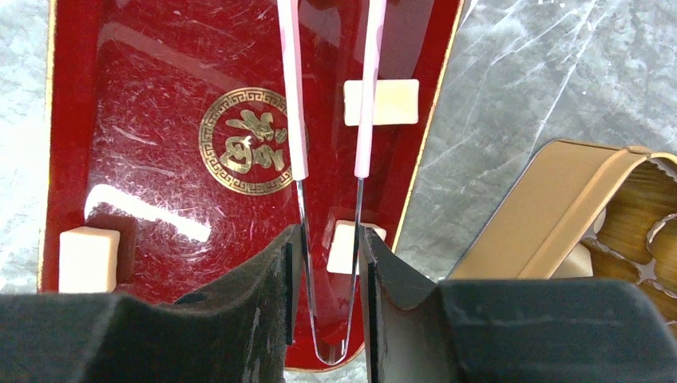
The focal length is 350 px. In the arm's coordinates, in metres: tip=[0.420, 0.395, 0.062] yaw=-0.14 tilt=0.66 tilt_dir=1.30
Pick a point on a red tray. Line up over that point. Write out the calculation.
Red tray: pixel (168, 65)
Spot straight below the gripper: (326, 206)
Error right in the image ≈ -0.075 m
Error up in the image ≈ 0.073 m
Image right, in the arm's axes = (cos(yaw), sin(yaw)) = (cos(-0.14), sin(-0.14)) = (0.990, -0.140)
Image up, in the arm's axes = (-sin(yaw), cos(yaw)) = (0.140, 0.990)
Move = error right * image right + error up * image up = -0.075 * (0.990, -0.140) + 0.073 * (0.140, 0.990) = (-0.064, 0.083) m
Goal = tip + move = (0.420, 0.395) + (-0.064, 0.083) = (0.356, 0.478) m
Length of the move = sqrt((-0.064)^2 + 0.083^2) = 0.105 m
Lined up to begin with (within 0.02 m)? 0.105 >= 0.02, so no
